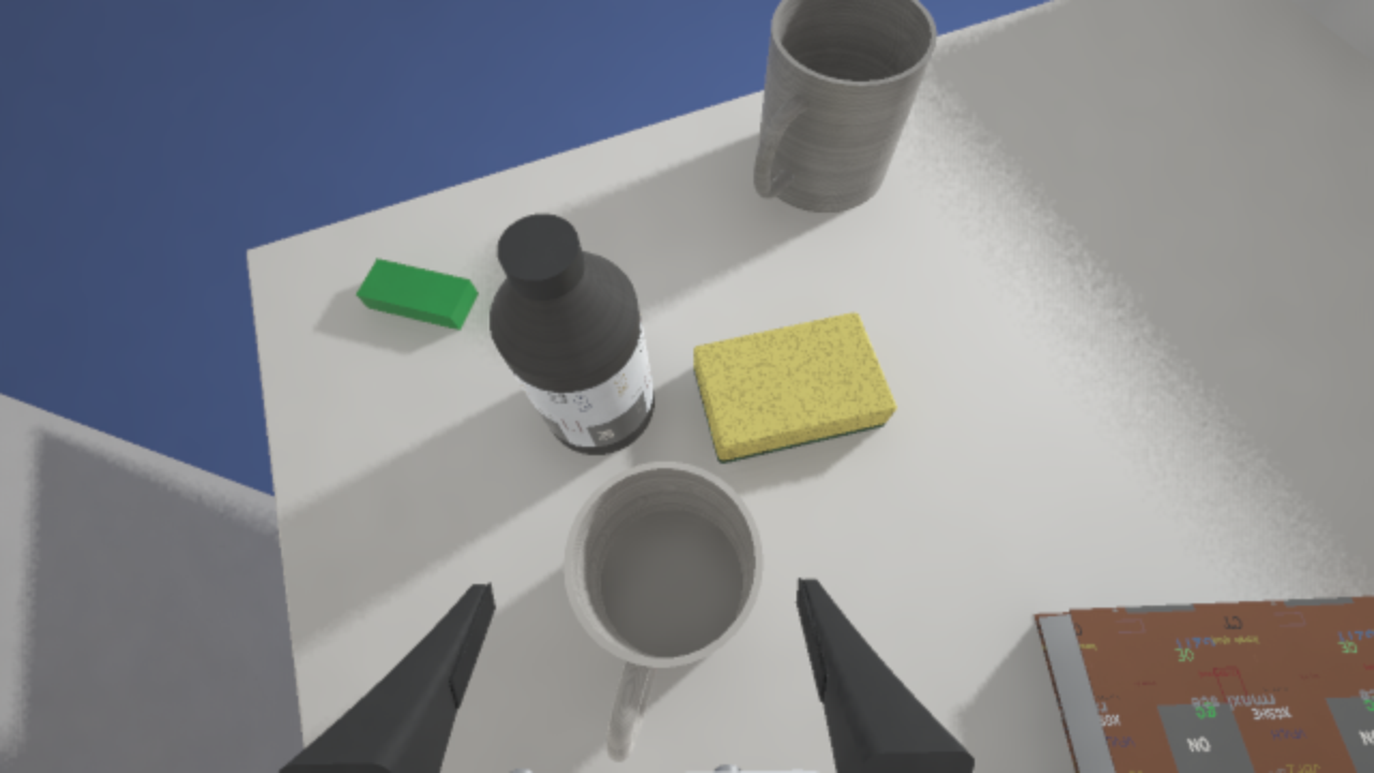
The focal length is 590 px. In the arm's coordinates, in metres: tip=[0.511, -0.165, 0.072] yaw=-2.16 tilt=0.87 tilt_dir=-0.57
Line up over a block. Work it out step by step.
Block: at (417, 293)
Where the gripper would land, going straight down: (670, 621)
Gap right in the image ≈ -0.154 m
Gap up in the image ≈ 0.191 m
Image right, in the arm's axes = (cos(yaw), sin(yaw)) = (cos(-2.16), sin(-2.16)) = (-0.556, -0.831)
Image up, in the arm's axes = (-sin(yaw), cos(yaw)) = (0.831, -0.556)
Move = gap right · image right + gap up · image up = -0.154 · (-0.556, -0.831) + 0.191 · (0.831, -0.556) = (0.244, 0.022) m
Goal = tip + move = (0.511, -0.165) + (0.244, 0.022) = (0.755, -0.143) m
Length of the move = √(0.244² + 0.022²) = 0.245 m
Already lined up (within 0.02 m)? 0.245 ≥ 0.02, so no
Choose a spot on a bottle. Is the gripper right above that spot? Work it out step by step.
Bottle: at (572, 336)
Where the gripper would land, going straight down: (670, 621)
Gap right in the image ≈ -0.033 m
Gap up in the image ≈ 0.100 m
Image right, in the arm's axes = (cos(yaw), sin(yaw)) = (cos(-2.16), sin(-2.16)) = (-0.556, -0.831)
Image up, in the arm's axes = (-sin(yaw), cos(yaw)) = (0.831, -0.556)
Move = gap right · image right + gap up · image up = -0.033 · (-0.556, -0.831) + 0.100 · (0.831, -0.556) = (0.101, -0.028) m
Goal = tip + move = (0.511, -0.165) + (0.101, -0.028) = (0.612, -0.193) m
Length of the move = √(0.101² + (-0.028)²) = 0.105 m
Lined up (within 0.02 m)? 0.105 ≥ 0.02, so no
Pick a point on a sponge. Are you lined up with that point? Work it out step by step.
Sponge: at (791, 387)
Where the gripper would land, going straight down: (670, 621)
Gap right in the image ≈ 0.066 m
Gap up in the image ≈ 0.117 m
Image right, in the arm's axes = (cos(yaw), sin(yaw)) = (cos(-2.16), sin(-2.16)) = (-0.556, -0.831)
Image up, in the arm's axes = (-sin(yaw), cos(yaw)) = (0.831, -0.556)
Move = gap right · image right + gap up · image up = 0.066 · (-0.556, -0.831) + 0.117 · (0.831, -0.556) = (0.061, -0.120) m
Goal = tip + move = (0.511, -0.165) + (0.061, -0.120) = (0.572, -0.285) m
Length of the move = √(0.061² + (-0.120)²) = 0.135 m
Lined up (within 0.02 m)? 0.135 ≥ 0.02, so no
